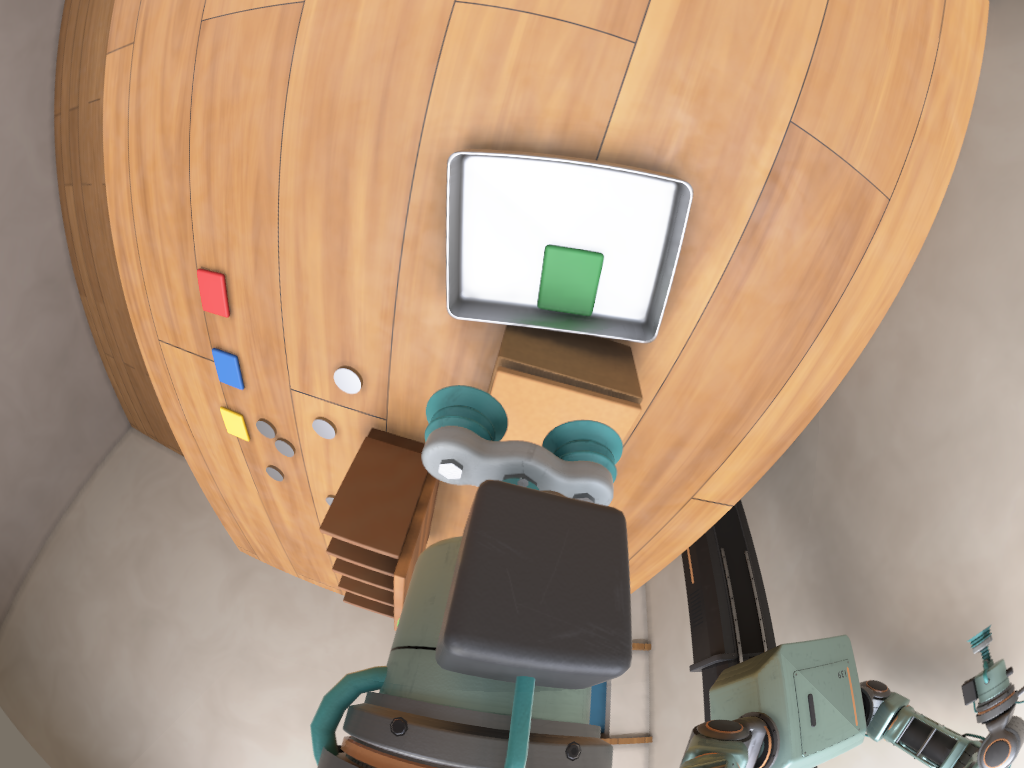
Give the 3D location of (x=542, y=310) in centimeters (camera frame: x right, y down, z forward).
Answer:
(2.7, -6.5, 34.5)

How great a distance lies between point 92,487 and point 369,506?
10.781 ft

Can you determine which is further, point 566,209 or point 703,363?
point 703,363

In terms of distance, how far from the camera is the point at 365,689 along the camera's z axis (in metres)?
0.07

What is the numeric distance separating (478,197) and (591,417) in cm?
19.8

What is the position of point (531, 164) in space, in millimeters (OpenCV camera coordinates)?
(15, -170, 271)

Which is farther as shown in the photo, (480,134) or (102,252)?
(102,252)

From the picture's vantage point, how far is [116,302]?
1.38 meters

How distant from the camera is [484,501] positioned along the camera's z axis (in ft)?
0.23

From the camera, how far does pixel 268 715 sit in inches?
48.26

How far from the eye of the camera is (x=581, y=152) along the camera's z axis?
26.3cm

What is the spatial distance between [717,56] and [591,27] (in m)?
0.10

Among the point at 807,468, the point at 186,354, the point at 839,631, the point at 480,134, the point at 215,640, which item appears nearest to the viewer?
the point at 480,134

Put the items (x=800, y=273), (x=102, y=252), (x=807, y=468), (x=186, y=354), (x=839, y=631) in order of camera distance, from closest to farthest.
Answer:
(x=800, y=273)
(x=186, y=354)
(x=839, y=631)
(x=807, y=468)
(x=102, y=252)

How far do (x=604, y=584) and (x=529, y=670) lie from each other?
0.066 feet

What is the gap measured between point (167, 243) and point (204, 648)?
2.32 m

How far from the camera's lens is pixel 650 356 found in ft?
1.20

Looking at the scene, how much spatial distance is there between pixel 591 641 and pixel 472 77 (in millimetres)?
332

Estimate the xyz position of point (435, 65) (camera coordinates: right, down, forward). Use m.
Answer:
(-0.059, -0.246, 0.229)

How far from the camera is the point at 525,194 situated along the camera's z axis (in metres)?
0.29

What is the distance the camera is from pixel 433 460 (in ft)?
0.43

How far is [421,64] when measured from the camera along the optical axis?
0.750 feet

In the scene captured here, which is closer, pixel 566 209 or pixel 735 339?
pixel 566 209
